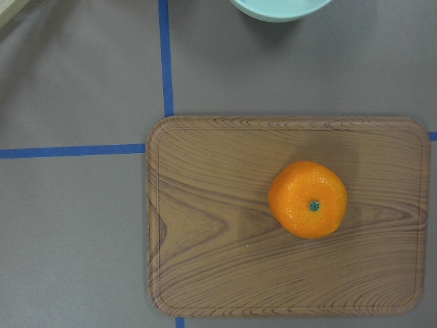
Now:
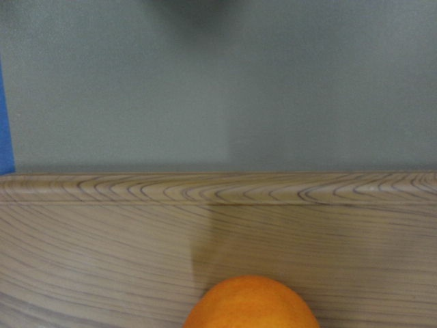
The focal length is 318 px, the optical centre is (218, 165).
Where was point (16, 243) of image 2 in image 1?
[180, 150]
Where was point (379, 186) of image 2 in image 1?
[362, 122]
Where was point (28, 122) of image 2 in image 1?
[182, 89]
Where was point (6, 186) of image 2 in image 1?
[176, 120]
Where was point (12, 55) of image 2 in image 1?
[176, 53]
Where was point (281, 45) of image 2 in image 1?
[315, 53]
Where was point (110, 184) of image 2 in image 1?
[231, 120]
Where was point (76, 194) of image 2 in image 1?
[214, 124]
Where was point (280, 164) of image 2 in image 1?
[313, 113]
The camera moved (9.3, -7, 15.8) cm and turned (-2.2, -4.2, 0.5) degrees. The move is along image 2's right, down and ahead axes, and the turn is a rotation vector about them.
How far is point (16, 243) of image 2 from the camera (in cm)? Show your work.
Match in image 1: (180, 150)
Lens distortion: small
With the camera's turn undone = (180, 150) rotated by (2.2, 4.2, -0.5) degrees = (203, 138)
Shift in x = 203 − 16 = 187 px
Pixels from centre = 203 − 218 = -15 px
Depth = (focal length × move right − pixels from centre × move ahead) ÷ shift = (318 × 9.3 − (-15) × 15.8) ÷ 187 = (2957.4 − (-237)) ÷ 187 = 3194.4 ÷ 187 = 17.1 cm
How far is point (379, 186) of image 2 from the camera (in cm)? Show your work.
Match in image 1: (362, 122)
Lens distortion: small
With the camera's turn undone = (362, 122) rotated by (2.2, 4.2, -0.5) degrees = (392, 106)
Shift in y = 106 − 186 = -80 px
Pixels from centre = 106 − 165 = -59 px
Depth = (focal length × move down − pixels from centre × move ahead) ÷ shift = (318 × (-7) − (-59) × 15.8) ÷ (-80) = (-2226 − (-932.2)) ÷ (-80) = -1293.8 ÷ (-80) = 16.2 cm
